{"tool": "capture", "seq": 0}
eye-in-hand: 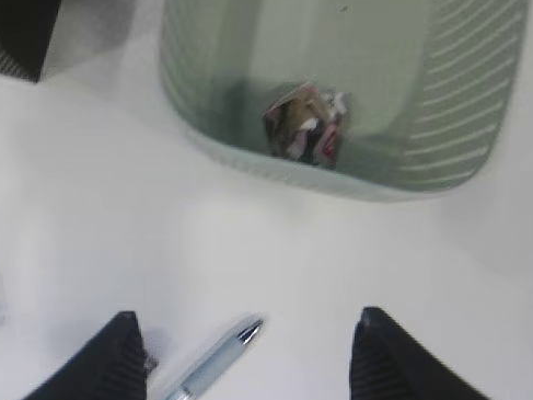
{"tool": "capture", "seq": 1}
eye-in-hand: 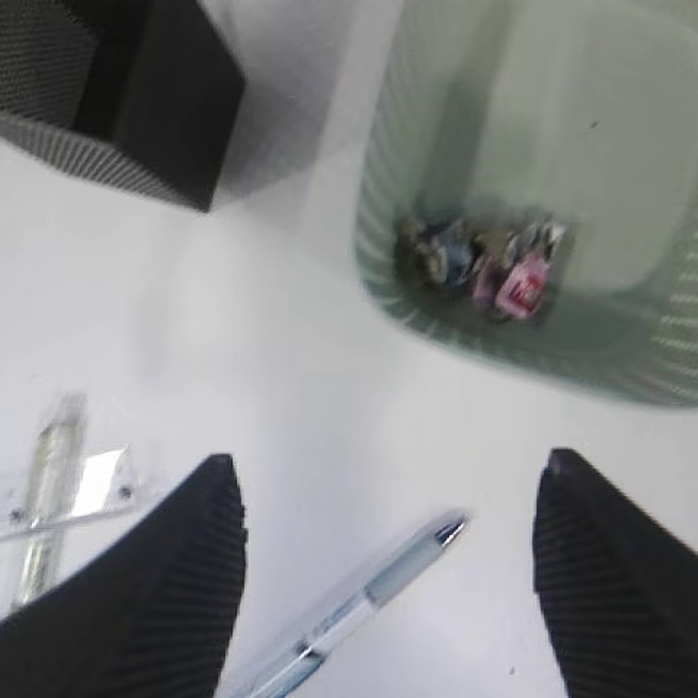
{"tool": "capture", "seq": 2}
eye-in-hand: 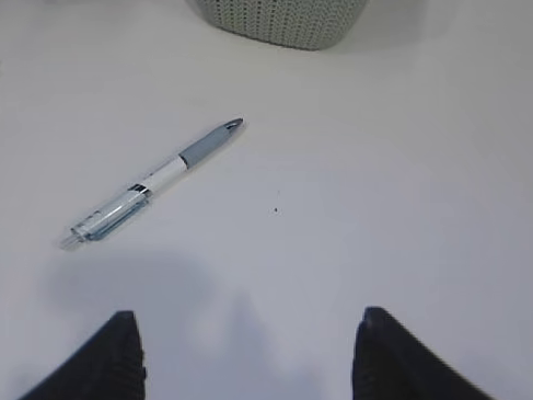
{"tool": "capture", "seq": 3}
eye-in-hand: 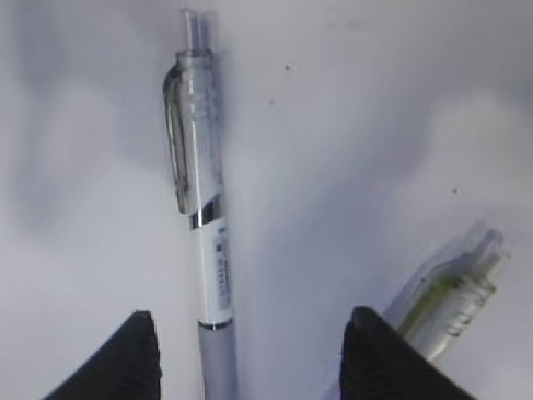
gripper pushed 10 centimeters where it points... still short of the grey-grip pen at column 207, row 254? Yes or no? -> No
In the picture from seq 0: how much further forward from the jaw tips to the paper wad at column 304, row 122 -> Looks like 18.4 centimeters.
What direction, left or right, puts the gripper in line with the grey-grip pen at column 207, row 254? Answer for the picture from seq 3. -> Left for the grey-grip pen at column 207, row 254.
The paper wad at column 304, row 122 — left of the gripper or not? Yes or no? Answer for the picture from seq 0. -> No
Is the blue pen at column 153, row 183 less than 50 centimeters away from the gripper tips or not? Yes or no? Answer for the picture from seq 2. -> Yes
